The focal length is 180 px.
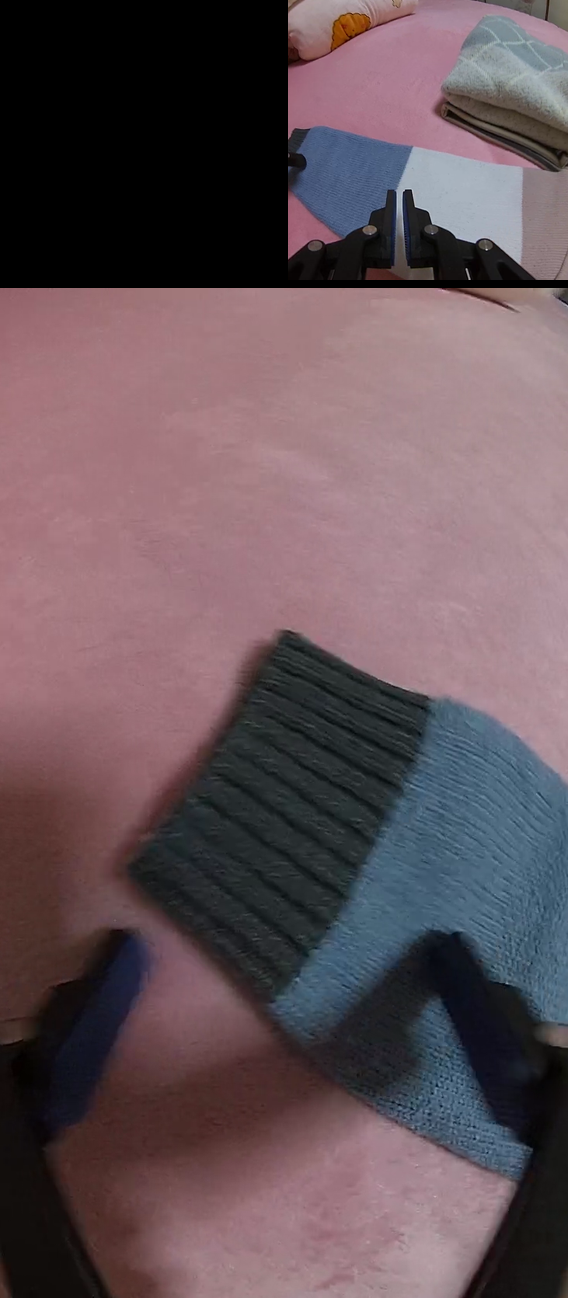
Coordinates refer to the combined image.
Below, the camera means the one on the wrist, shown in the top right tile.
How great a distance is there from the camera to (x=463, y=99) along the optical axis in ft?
0.772

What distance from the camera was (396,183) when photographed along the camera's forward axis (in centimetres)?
18.8

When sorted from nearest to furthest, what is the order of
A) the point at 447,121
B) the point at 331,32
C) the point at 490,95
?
1. the point at 490,95
2. the point at 447,121
3. the point at 331,32

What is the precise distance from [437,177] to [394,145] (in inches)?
2.84

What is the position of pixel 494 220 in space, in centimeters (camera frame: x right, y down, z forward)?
(7.1, 8.0, 15.8)

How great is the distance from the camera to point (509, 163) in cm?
21.2

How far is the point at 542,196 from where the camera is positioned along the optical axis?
0.551ft

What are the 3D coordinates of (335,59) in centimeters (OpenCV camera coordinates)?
(-25.7, -23.9, 42.6)

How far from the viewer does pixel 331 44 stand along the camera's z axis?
1.533ft

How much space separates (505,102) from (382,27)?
24.08 inches

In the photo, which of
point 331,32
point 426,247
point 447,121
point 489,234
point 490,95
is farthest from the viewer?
point 331,32

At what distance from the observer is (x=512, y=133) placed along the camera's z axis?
0.733ft

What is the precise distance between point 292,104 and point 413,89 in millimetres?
276

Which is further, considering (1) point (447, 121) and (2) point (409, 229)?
(1) point (447, 121)

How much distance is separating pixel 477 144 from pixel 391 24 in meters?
0.642

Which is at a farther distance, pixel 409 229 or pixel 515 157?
pixel 515 157

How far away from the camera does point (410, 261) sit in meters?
0.063

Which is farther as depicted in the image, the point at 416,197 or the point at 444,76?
the point at 444,76

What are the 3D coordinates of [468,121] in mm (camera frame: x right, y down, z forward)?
(58, -26, 246)

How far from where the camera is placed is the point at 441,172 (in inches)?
7.79

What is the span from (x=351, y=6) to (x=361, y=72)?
328 millimetres

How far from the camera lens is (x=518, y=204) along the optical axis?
168mm

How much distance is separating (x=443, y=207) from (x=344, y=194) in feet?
0.360
